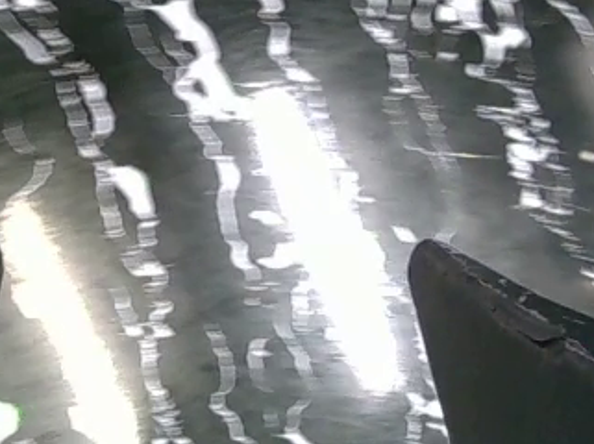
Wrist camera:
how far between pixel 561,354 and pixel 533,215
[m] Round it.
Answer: Around 0.30 meters.
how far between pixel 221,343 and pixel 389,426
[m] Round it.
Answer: Around 0.10 meters.
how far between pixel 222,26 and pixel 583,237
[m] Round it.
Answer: Around 0.21 meters.
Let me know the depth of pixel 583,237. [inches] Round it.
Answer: That's 15 inches.
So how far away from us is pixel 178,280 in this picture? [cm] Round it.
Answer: Somewhere near 34 centimeters.
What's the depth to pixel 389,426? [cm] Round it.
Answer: Roughly 38 centimeters from the viewpoint.
